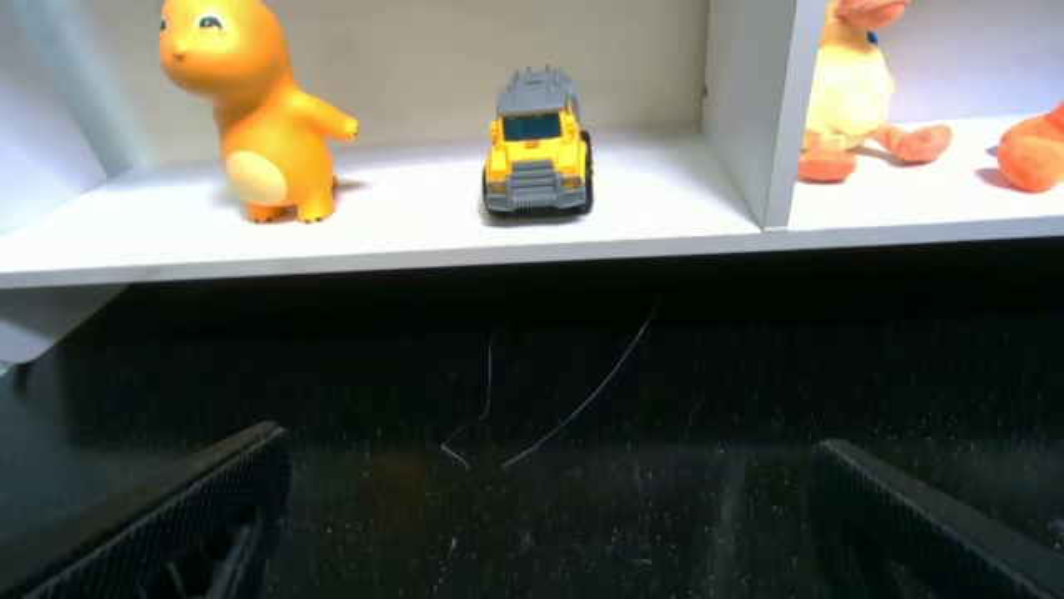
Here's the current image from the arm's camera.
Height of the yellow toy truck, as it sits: 0.071 m
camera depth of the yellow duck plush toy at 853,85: 0.333 m
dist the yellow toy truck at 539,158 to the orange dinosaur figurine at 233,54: 0.173 m
